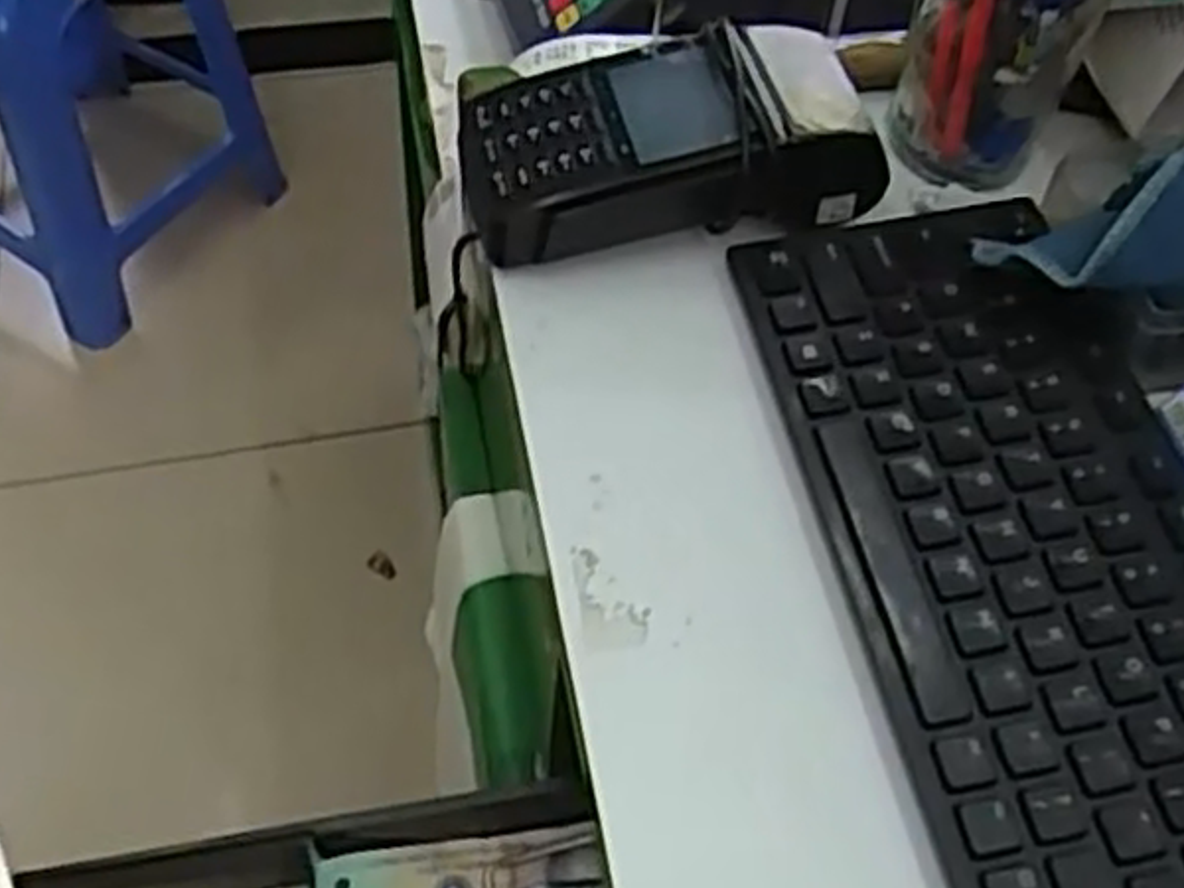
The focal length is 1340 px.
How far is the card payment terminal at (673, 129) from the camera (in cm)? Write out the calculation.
Edge pixels: (458, 166), (866, 112)
True size ≈ 16.3 cm
Apparent size = √((866 − 458)² + (166 − 112)²) = 412 px
Distance from the camera = focal length × true size ÷ apparent size = 1340 × 16.3 ÷ 412 = 53.0 cm
